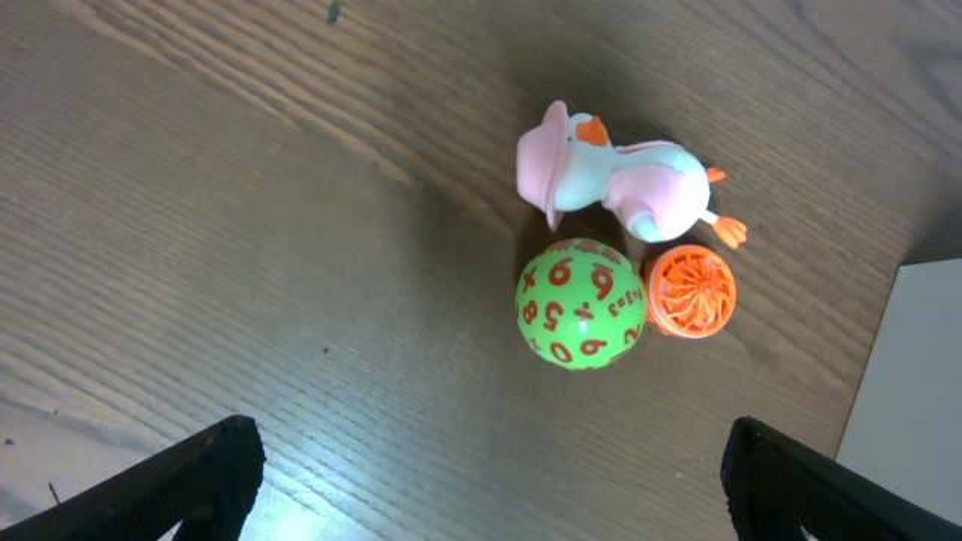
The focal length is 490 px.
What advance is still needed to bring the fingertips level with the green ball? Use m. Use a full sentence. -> Only counting the approach direction, the green ball is forward of the fingertip plane by 0.12 metres.
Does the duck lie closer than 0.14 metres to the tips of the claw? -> No
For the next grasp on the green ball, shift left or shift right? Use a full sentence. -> The lateral correction needed for the green ball is to the right.
